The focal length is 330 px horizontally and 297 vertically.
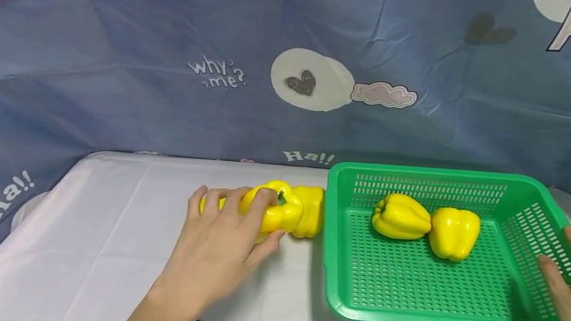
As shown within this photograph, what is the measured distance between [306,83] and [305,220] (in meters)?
0.238

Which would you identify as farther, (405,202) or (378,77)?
(405,202)

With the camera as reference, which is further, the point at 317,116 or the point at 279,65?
the point at 317,116

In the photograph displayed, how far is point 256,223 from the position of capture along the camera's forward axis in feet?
1.166

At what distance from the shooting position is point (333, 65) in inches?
17.26

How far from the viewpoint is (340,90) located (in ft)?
1.570

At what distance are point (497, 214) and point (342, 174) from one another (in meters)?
0.290

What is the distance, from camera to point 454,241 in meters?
0.496

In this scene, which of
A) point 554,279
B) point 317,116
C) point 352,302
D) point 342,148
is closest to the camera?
point 554,279

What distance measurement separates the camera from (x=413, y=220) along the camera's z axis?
0.528 metres

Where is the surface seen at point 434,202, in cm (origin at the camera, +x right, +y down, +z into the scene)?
(26.2, 8.1, 57.8)

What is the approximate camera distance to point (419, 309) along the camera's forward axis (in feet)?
1.589

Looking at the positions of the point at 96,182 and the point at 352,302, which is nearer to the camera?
the point at 352,302

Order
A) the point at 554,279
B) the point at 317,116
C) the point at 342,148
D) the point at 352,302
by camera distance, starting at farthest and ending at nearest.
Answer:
the point at 342,148
the point at 317,116
the point at 352,302
the point at 554,279

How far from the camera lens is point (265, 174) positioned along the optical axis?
692 millimetres

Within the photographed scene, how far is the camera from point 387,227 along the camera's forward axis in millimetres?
540

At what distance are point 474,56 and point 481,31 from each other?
0.047m

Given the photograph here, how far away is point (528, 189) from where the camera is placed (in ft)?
1.701

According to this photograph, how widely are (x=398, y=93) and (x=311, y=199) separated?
0.746ft

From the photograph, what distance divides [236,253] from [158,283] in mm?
76

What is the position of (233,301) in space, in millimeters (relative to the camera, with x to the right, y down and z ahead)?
(-76, 231, 498)

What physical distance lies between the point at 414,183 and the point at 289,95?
29.4cm

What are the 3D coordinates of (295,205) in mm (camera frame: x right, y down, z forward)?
(12, 63, 420)
